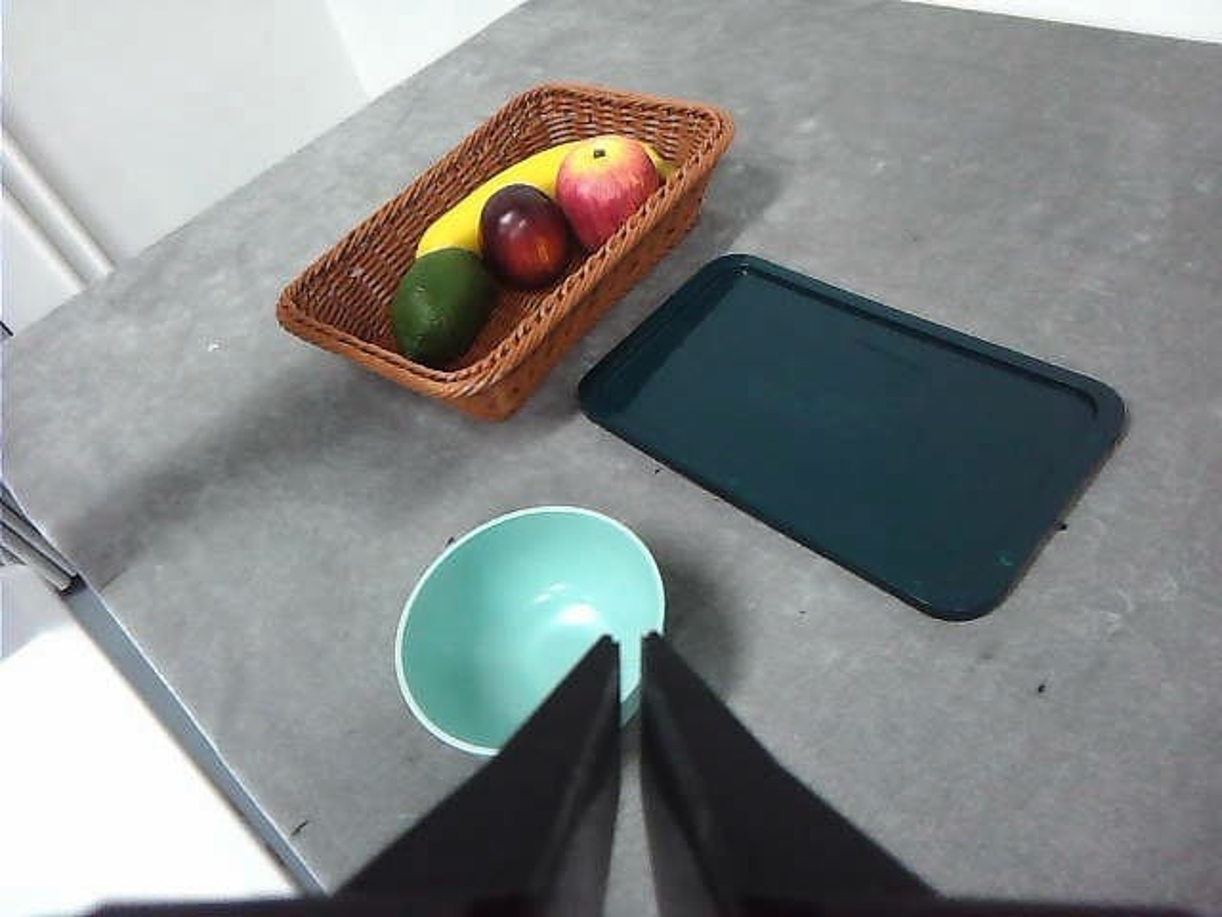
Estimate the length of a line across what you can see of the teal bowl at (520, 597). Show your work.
Real span: about 11.9 cm
Edges: (395, 663), (661, 588)
Span in the image = sqrt((661 - 395)^2 + (663 - 588)^2) = 276 px
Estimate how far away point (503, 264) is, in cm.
57.0
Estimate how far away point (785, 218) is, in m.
0.602
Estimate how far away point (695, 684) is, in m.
0.104
